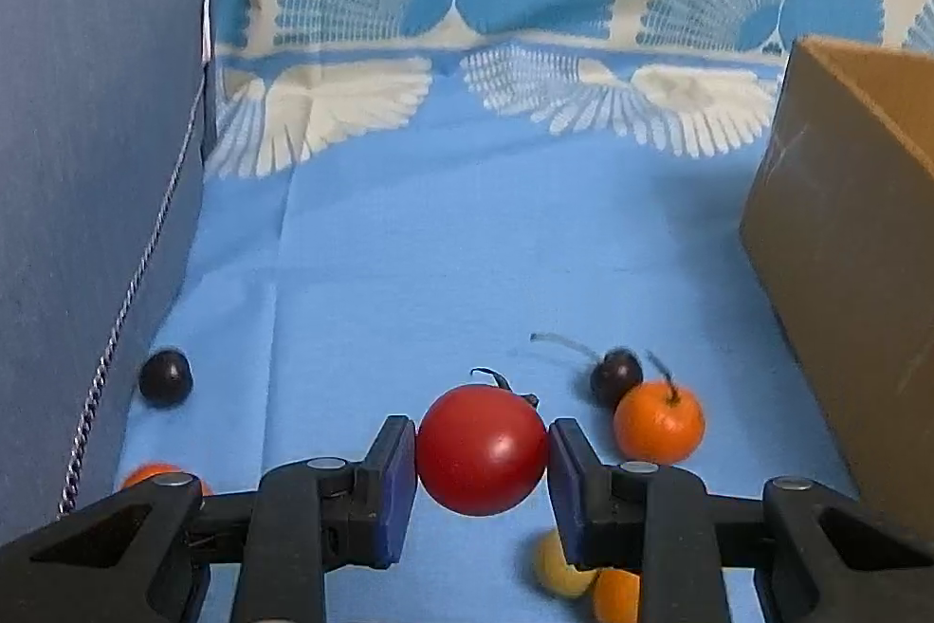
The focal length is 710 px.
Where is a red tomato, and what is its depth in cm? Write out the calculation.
Position in the image: (483, 448)
Edge pixels: (443, 507), (517, 393)
Apparent span = sqrt((517 - 443)^2 + (507 - 393)^2) = 136 px
Actual span ≈ 2.9 cm
Distance = focal length * actual span / apparent span = 710 * 2.9 / 136 = 15.1 cm
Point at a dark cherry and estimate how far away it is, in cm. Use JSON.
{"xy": [613, 375], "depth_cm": 31.0}
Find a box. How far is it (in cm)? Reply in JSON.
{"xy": [933, 295], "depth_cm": 24.0}
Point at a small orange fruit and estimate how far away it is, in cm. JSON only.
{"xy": [660, 420], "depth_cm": 28.2}
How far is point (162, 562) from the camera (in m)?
0.073
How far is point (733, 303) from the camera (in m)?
0.377
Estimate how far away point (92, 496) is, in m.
0.240
